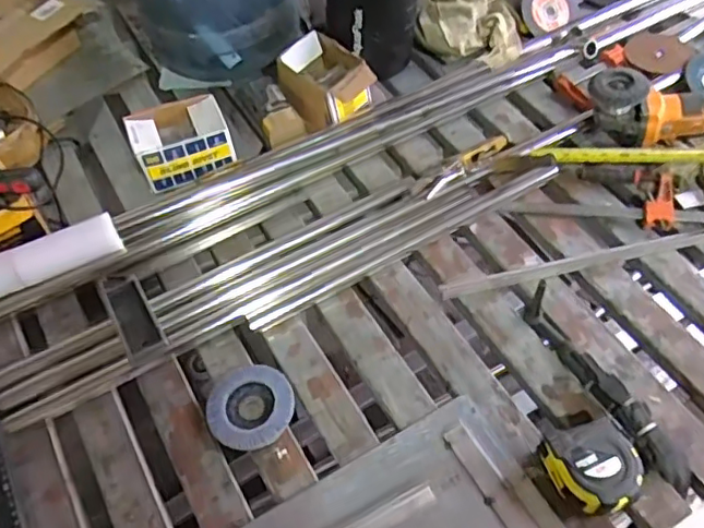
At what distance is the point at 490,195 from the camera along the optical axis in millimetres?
851

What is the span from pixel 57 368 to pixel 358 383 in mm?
356

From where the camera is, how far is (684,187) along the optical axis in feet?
2.735

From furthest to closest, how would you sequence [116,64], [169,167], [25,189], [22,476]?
1. [116,64]
2. [169,167]
3. [25,189]
4. [22,476]

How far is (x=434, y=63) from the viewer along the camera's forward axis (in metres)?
1.036

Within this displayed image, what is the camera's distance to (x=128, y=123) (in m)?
0.880

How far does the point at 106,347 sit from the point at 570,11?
0.894 meters

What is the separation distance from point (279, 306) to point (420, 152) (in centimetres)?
32.5

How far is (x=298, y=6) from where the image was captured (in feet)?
3.331

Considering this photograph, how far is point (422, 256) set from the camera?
826mm

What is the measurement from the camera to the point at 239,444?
0.692 m

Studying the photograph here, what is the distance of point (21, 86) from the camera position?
95.1 centimetres

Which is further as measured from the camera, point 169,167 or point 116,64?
point 116,64

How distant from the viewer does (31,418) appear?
0.713 meters

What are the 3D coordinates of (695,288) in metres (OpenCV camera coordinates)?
(0.420, 0.030, 0.765)

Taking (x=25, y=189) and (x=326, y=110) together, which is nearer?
(x=25, y=189)

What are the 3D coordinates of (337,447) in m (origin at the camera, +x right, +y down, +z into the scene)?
(-0.015, 0.199, 0.684)

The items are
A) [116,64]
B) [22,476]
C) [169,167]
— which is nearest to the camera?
[22,476]

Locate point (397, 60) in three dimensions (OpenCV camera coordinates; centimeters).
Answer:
(7.3, -32.3, 100.6)

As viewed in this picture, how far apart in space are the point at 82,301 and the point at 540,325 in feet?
1.882

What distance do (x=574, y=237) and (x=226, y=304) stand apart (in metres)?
0.462

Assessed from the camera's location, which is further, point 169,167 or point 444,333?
point 169,167

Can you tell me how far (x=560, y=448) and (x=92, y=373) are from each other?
0.534m
